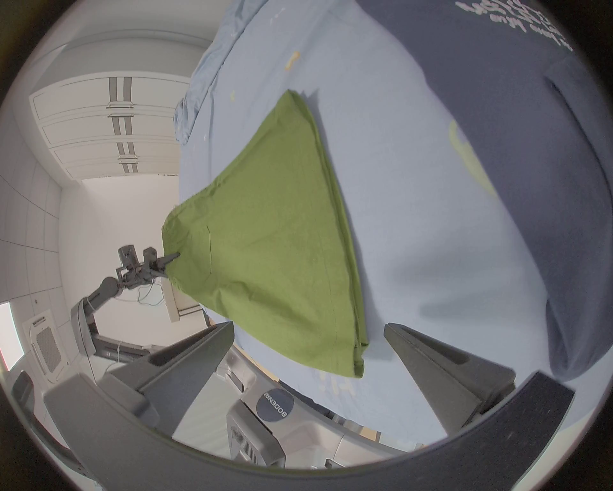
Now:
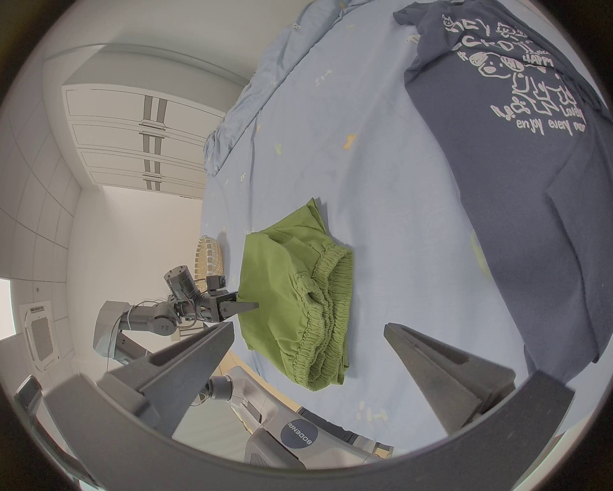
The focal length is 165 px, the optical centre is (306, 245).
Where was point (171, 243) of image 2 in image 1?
[156, 223]
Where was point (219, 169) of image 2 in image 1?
[188, 137]
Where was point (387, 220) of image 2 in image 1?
[333, 130]
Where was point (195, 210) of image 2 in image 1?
[176, 186]
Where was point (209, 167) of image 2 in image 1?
[179, 136]
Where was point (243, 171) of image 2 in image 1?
[205, 130]
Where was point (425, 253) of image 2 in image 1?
[385, 162]
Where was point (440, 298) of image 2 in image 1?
[414, 227]
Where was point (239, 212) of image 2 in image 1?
[203, 173]
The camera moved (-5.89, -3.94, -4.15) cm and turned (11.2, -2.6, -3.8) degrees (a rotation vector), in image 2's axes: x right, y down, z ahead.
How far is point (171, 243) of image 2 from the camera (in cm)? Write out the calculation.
In image 1: (156, 223)
Lens distortion: too large to triangulate
Depth ≈ 227.6 cm
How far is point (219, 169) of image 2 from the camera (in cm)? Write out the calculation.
In image 1: (188, 137)
Lens distortion: too large to triangulate
Depth ≈ 86.5 cm
